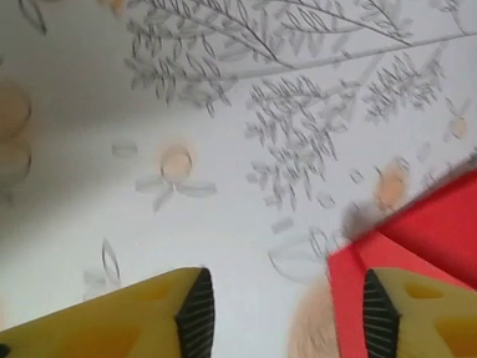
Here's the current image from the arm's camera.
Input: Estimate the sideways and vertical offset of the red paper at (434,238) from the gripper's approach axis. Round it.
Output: 0.06 metres right / 0.06 metres down.
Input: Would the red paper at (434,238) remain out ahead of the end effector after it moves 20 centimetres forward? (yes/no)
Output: No.
